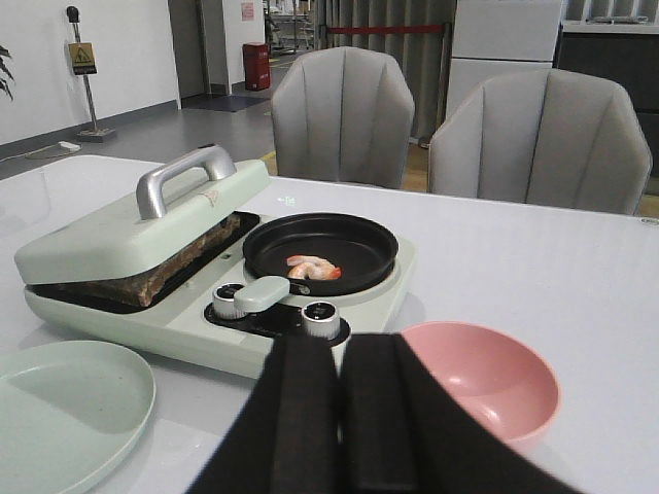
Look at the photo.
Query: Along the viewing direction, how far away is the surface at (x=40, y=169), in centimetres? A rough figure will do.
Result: Approx. 103 cm
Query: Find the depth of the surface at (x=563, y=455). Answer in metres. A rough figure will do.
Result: Approx. 0.39 m
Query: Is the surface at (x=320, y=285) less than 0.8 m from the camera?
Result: Yes
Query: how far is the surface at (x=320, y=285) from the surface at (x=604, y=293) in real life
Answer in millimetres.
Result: Approx. 359 mm
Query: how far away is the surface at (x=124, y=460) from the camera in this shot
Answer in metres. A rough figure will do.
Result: Approx. 0.38 m
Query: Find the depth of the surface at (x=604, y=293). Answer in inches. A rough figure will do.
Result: Approx. 24 in
